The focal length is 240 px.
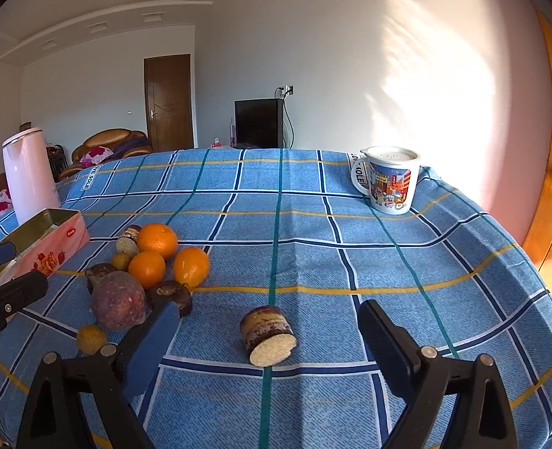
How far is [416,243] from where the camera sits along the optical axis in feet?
0.899

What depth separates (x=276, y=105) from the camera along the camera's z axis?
4.878 feet

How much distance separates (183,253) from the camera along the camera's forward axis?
204 millimetres

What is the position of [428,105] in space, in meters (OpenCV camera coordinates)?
(0.679, -0.535, 0.786)

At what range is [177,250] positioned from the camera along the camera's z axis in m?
0.241

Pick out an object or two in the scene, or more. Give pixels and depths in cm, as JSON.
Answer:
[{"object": "worktop", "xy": [340, 239], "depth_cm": 28.2}]

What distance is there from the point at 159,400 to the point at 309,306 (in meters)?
0.138

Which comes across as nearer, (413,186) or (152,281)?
(152,281)

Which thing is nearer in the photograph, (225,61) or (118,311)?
(118,311)

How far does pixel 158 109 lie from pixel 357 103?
3807mm

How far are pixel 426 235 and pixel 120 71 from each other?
4.648 metres

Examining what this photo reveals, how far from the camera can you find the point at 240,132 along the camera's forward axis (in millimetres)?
2064

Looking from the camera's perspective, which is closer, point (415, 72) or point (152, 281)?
point (152, 281)

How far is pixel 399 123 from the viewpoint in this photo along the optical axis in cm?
94.9

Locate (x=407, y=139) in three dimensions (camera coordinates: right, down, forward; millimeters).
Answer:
(627, -412, 941)

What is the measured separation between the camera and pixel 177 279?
0.632ft

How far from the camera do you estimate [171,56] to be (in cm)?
317.7

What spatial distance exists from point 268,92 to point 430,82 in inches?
56.12
